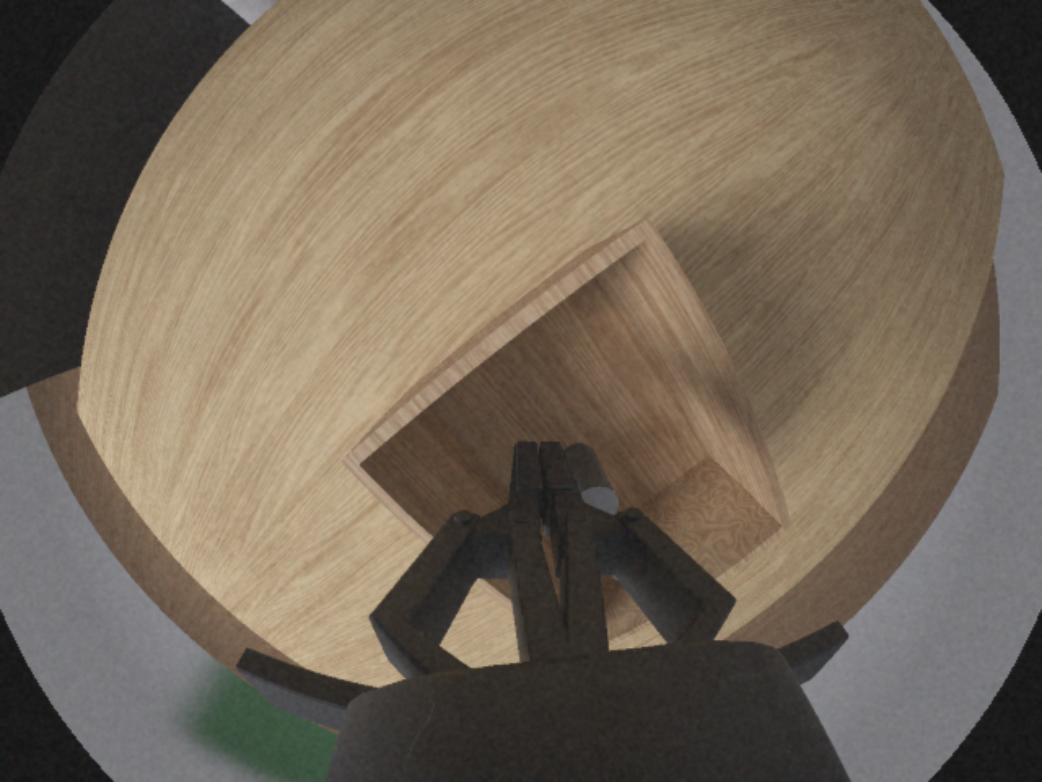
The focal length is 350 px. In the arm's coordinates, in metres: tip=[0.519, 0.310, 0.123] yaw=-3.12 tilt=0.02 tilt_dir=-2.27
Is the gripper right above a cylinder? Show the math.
Cylinder: pixel (591, 478)
Spot straight below the gripper: (528, 408)
Error right in the picture ≈ 0.030 m
Error up in the picture ≈ -0.022 m
Picture right, in the arm's axes = (cos(yaw), sin(yaw)) = (cos(-3.12), sin(-3.12)) = (-1.000, -0.022)
Picture up, in the arm's axes = (-sin(yaw), cos(yaw)) = (0.022, -1.000)
Move = error right × picture right + error up × picture up = 0.030 × (-1.000, -0.022) + (-0.022) × (0.022, -1.000) = (-0.030, 0.021) m
Target = tip + move = (0.519, 0.310) + (-0.030, 0.021) = (0.489, 0.331) m
Distance to move = √((-0.030)² + 0.021²) = 0.037 m
Lined up (within 0.02 m)? 0.037 ≥ 0.02, so no
